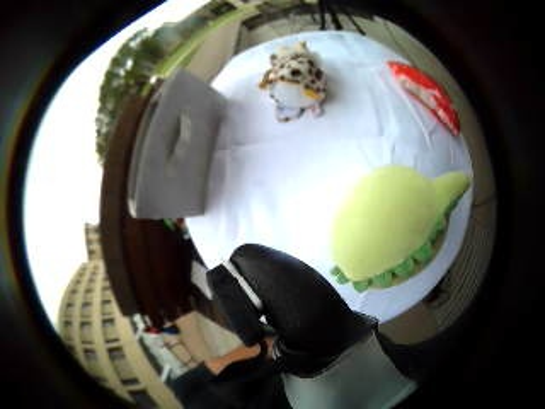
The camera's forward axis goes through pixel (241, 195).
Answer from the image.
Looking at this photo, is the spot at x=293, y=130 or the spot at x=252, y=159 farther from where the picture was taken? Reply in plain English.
The spot at x=252, y=159 lies farther out.
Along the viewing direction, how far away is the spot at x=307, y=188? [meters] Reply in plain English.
The camera is 0.170 meters from the spot at x=307, y=188.
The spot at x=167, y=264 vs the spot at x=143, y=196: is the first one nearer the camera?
Nope.
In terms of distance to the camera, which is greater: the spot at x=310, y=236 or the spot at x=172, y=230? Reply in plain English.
That would be the spot at x=172, y=230.
